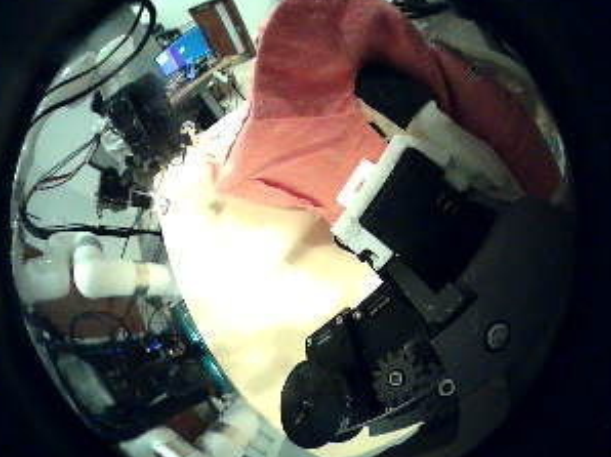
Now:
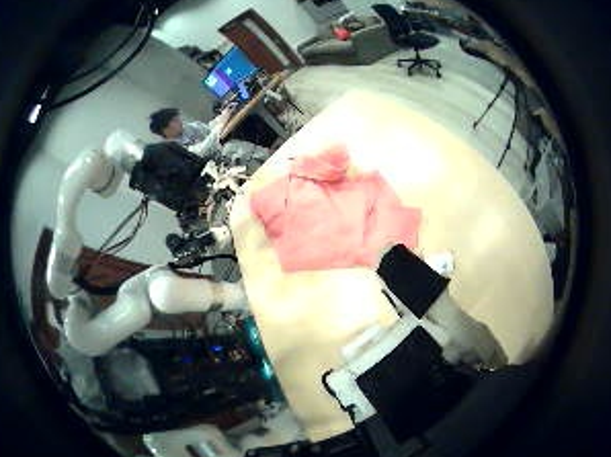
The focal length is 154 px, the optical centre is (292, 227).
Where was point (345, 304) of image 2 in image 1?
[275, 269]
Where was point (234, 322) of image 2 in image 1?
[168, 312]
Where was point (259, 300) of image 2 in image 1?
[187, 280]
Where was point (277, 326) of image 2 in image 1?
[209, 305]
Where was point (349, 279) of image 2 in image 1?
[277, 243]
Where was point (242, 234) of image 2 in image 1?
[169, 212]
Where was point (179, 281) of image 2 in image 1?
[101, 260]
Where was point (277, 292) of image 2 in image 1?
[205, 267]
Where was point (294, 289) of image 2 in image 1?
[222, 262]
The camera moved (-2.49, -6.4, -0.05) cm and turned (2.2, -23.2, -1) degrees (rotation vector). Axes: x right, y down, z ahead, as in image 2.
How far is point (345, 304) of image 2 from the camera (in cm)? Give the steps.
Same point in image 1: (275, 269)
Lens distortion: too large to triangulate
Depth ≈ 29.6 cm
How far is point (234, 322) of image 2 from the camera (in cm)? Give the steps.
Same point in image 1: (168, 312)
Lens distortion: too large to triangulate
Depth ≈ 51.6 cm
